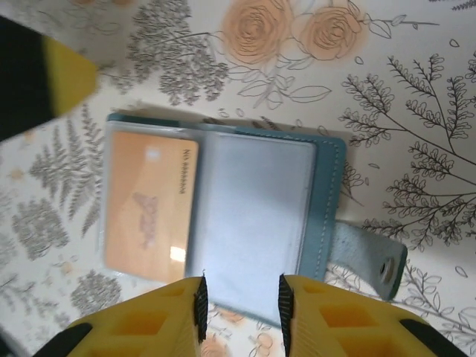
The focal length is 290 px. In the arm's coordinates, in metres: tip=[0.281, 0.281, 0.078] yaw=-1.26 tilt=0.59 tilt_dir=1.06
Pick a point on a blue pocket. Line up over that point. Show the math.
Blue pocket: pixel (249, 216)
Spot straight below the gripper: (294, 242)
Gap right in the picture ≈ -0.026 m
Gap up in the picture ≈ 0.014 m
Picture right, in the arm's axes = (cos(yaw), sin(yaw)) = (cos(-1.26), sin(-1.26)) = (0.306, -0.952)
Picture up, in the arm's axes = (-sin(yaw), cos(yaw)) = (0.952, 0.306)
Move = gap right × picture right + gap up × picture up = -0.026 × (0.306, -0.952) + 0.014 × (0.952, 0.306) = (0.005, 0.029) m
New position = tip + move = (0.281, 0.281) + (0.005, 0.029) = (0.286, 0.310) m
Length of the move = √(0.005² + 0.029²) = 0.029 m
Already lined up (within 0.02 m)? 0.029 ≥ 0.02, so no
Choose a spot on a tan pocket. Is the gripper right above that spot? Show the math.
Tan pocket: pixel (149, 209)
Spot straight below the gripper: (294, 242)
Gap right in the picture ≈ -0.083 m
Gap up in the picture ≈ 0.017 m
Picture right, in the arm's axes = (cos(yaw), sin(yaw)) = (cos(-1.26), sin(-1.26)) = (0.306, -0.952)
Picture up, in the arm's axes = (-sin(yaw), cos(yaw)) = (0.952, 0.306)
Move = gap right × picture right + gap up × picture up = -0.083 × (0.306, -0.952) + 0.017 × (0.952, 0.306) = (-0.009, 0.084) m
New position = tip + move = (0.281, 0.281) + (-0.009, 0.084) = (0.272, 0.365) m
Length of the move = √((-0.009)² + 0.084²) = 0.084 m
Lined up (within 0.02 m)? 0.084 ≥ 0.02, so no
